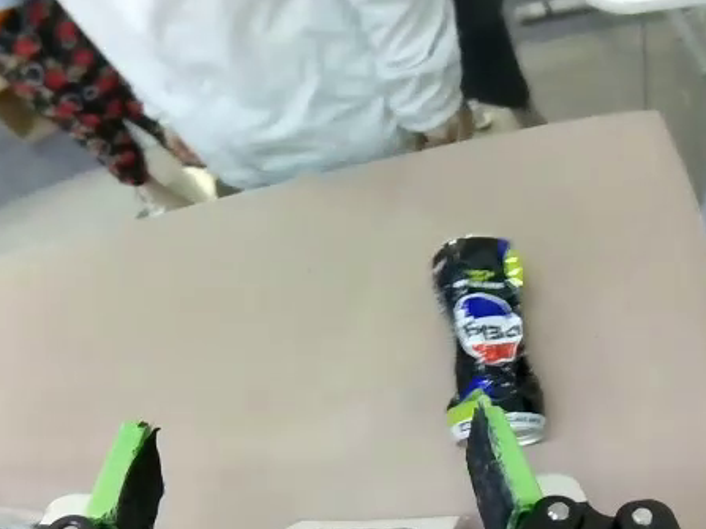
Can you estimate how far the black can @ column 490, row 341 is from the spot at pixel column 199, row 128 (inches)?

13.2 inches or so.

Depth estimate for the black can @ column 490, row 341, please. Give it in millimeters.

Depth: 334 millimeters.

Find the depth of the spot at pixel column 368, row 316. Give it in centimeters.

That's 42.2 centimeters.

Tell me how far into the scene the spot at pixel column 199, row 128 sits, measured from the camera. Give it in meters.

Close to 0.514 meters.

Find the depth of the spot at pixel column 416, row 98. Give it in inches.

Its depth is about 18.7 inches.

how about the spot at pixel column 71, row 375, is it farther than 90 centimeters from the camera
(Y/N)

N

